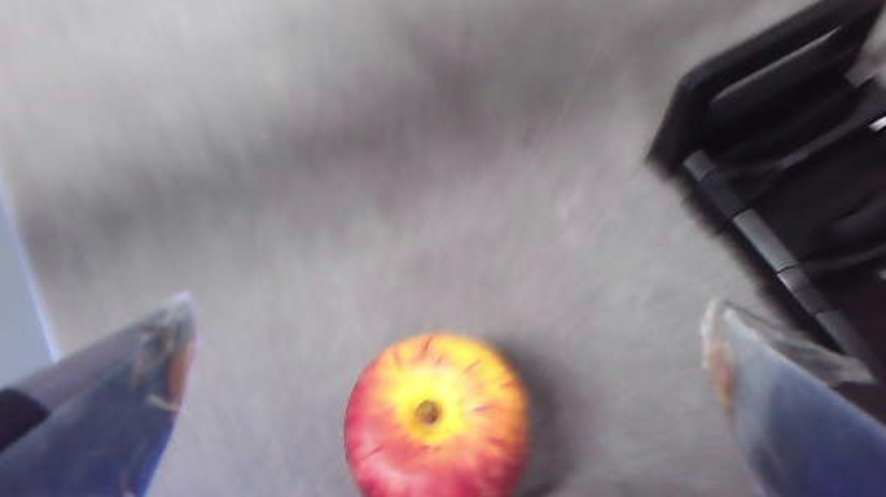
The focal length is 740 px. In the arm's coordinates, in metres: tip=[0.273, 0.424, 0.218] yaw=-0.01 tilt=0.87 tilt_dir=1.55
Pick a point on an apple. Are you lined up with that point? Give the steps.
Apple: pixel (438, 425)
Going straight down, the gripper lands at: (443, 447)
Offset right in the picture: about -0.002 m
Offset up in the picture: about 0.008 m
Picture right, in the arm's axes = (cos(yaw), sin(yaw)) = (cos(-0.01), sin(-0.01)) = (1.000, -0.010)
Picture up, in the arm's axes = (-sin(yaw), cos(yaw)) = (0.010, 1.000)
Move = offset right * picture right + offset up * picture up = -0.002 * (1.000, -0.010) + 0.008 * (0.010, 1.000) = (-0.002, 0.008) m
Goal = tip + move = (0.273, 0.424) + (-0.002, 0.008) = (0.271, 0.432) m
Distance to move = sqrt((-0.002)^2 + 0.008^2) = 0.008 m
Lined up (within 0.02 m)? 0.008 < 0.02, so yes
